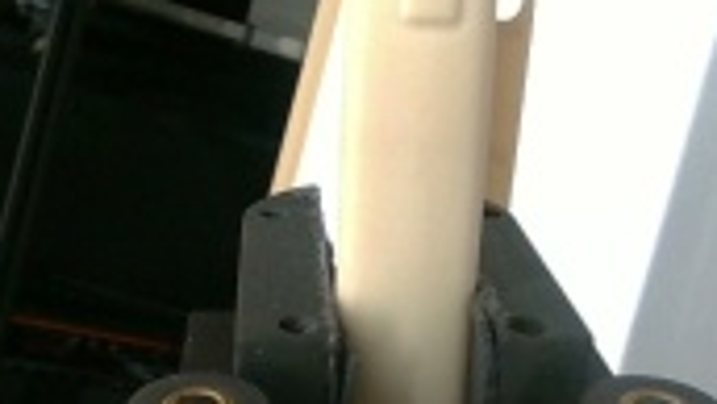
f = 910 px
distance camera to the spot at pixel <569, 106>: 25.7 centimeters
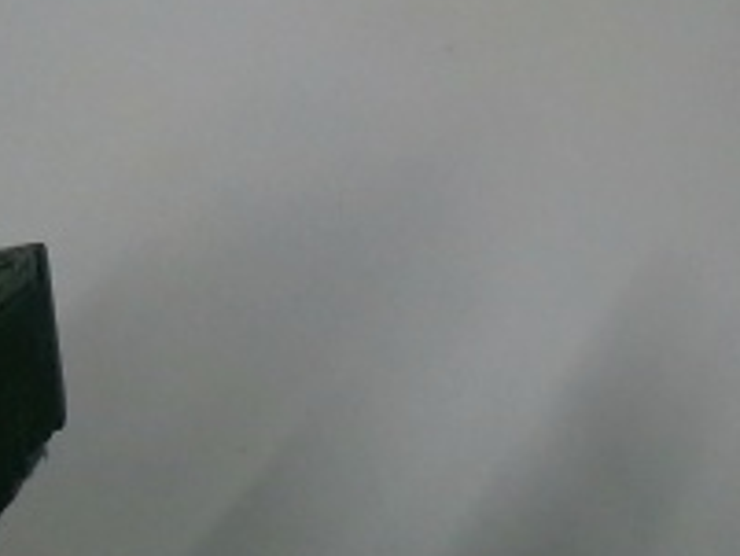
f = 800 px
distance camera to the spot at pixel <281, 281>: 15.6 centimeters
